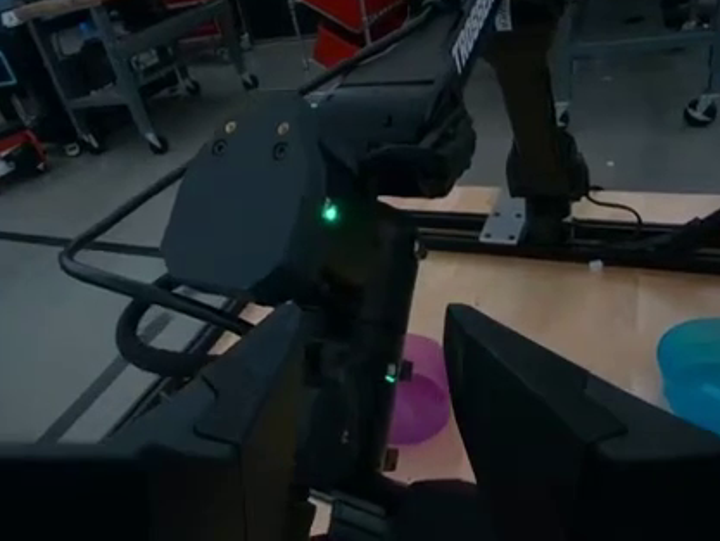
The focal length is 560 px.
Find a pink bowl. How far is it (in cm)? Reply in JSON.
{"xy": [422, 401], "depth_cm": 55.6}
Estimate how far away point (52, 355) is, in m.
2.038
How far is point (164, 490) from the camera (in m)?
0.037
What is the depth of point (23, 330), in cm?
221.3
